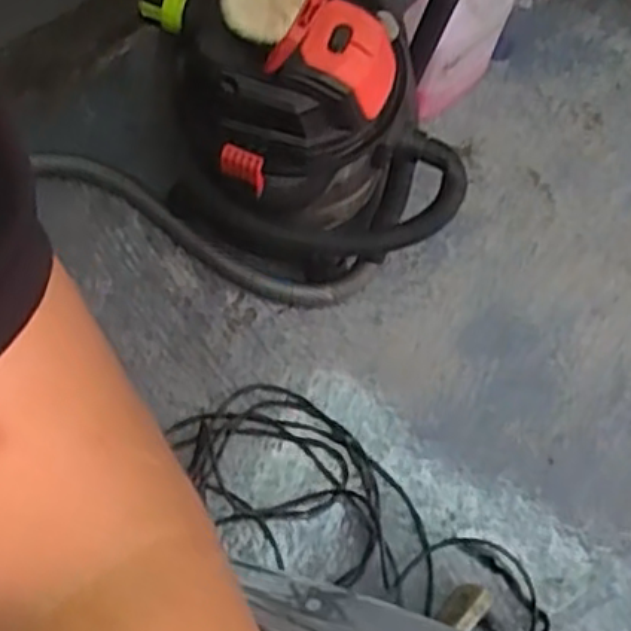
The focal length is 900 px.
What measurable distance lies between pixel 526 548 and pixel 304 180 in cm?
63.5

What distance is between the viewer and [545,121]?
1.556 metres

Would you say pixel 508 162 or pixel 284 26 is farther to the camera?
pixel 508 162

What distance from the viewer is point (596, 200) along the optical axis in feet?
4.986

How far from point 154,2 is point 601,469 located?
0.929m

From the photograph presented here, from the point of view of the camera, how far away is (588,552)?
1.353 metres

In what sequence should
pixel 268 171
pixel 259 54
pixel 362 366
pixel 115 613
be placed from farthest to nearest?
pixel 362 366, pixel 268 171, pixel 259 54, pixel 115 613

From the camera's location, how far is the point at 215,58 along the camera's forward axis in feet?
3.501

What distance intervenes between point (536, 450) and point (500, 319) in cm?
21.0

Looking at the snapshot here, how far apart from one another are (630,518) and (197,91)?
34.21 inches

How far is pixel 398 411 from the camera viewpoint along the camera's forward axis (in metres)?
1.390

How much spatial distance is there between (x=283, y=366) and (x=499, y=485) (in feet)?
1.196

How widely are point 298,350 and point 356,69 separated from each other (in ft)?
1.538

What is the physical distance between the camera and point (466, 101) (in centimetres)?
152.0

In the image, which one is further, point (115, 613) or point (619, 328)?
point (619, 328)

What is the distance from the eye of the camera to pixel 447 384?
1.390 meters

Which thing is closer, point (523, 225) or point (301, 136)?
point (301, 136)

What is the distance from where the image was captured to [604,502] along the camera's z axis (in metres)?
1.366

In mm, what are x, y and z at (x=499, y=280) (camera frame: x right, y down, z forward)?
(298, -60, 1478)

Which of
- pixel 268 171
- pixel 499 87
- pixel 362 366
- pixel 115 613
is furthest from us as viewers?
pixel 499 87

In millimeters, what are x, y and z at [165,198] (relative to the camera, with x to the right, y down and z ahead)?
(-235, -185, 1389)

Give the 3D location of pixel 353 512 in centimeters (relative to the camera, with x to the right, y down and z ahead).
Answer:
(5.2, 27.6, 131.3)

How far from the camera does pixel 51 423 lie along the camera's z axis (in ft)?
0.772
